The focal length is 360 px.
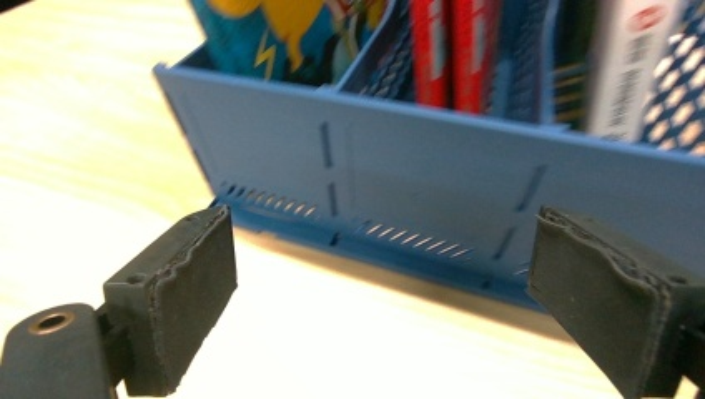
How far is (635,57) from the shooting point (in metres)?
0.119

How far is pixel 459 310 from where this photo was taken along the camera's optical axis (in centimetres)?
18.0

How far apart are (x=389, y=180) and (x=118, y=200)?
0.191m

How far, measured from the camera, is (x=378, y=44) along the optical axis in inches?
7.32

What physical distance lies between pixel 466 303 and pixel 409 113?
0.105m

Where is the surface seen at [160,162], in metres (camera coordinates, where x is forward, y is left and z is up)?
(0.263, 0.139, 0.027)

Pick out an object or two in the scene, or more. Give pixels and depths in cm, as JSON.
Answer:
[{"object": "red book", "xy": [468, 55], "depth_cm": 17.7}, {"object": "teal cover", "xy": [275, 32], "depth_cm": 18.8}]

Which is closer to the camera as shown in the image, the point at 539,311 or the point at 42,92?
the point at 539,311

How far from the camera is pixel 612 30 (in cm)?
11.6

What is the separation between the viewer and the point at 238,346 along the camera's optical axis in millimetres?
173

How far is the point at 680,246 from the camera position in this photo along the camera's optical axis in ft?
0.426

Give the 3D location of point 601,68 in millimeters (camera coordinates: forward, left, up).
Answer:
(127, -89, 46)

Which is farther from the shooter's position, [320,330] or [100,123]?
[100,123]

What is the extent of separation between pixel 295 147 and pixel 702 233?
0.156m

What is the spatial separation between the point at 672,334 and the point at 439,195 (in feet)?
0.324

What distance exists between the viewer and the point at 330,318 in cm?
18.0

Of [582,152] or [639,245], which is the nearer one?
[639,245]

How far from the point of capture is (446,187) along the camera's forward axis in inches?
5.86
